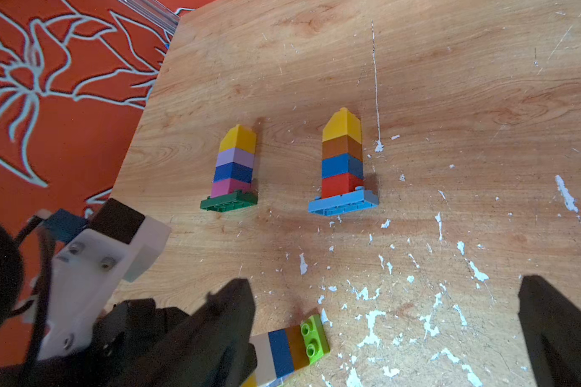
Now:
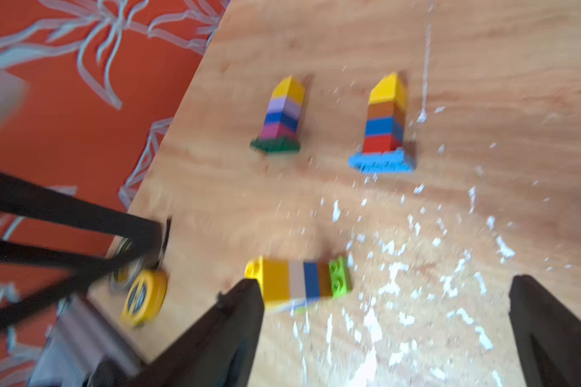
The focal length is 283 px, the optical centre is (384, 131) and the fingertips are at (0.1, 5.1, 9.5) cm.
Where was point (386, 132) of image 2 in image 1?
[343, 171]
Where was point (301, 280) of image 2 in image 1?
[269, 358]
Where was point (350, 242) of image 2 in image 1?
[322, 296]
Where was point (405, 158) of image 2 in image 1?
[367, 194]
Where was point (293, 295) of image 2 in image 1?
[263, 380]
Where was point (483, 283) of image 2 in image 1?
[463, 315]
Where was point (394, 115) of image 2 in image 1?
[349, 151]
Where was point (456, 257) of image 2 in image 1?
[432, 292]
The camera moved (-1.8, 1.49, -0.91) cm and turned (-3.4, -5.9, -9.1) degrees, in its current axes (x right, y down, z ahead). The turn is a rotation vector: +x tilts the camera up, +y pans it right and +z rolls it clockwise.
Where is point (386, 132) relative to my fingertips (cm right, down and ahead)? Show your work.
Same point in image 1: (343, 171)
Lens distortion: small
With the camera's turn undone = (343, 171) rotated by (3.4, 5.9, 9.1) degrees = (368, 149)
Shift in x = 368 - 386 = -18 px
Pixels from centre = 368 - 384 = -16 px
Depth = (focal length · move right - pixels from centre · move ahead) / shift = (283 · (-1.8) - (-16) · (-0.91)) / (-18) = (-509.4 - 14.56) / (-18) = -523.96 / (-18) = 29.1 cm
Right of the camera = (x - centre x) · depth / focal length = (386 - 384) · 29.1 / 283 = 0.2 cm
Down from the camera = (y - centre y) · depth / focal length = (132 - 131) · 29.1 / 283 = 0.1 cm
Offset = (right, down, depth) - fingertips = (0.2, 0.1, 29.1) - (0.1, 5.1, 9.5) = (0.1, -5.0, 19.6) cm
Would the fingertips close on that exact spot? no
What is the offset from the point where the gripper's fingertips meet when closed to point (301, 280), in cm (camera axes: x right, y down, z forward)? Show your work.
Same point in image 1: (269, 358)
Lens distortion: small, but non-square pixels can throw off triangulation
Estimated depth ≈ 25.0 cm
Right of the camera ≈ -7.3 cm
Down from the camera ≈ 12.4 cm
Offset = (right, down, depth) - fingertips = (-7.3, 12.4, 25.0) - (0.1, 5.1, 9.5) = (-7.4, 7.3, 15.5) cm
Would the fingertips close on that exact spot? no
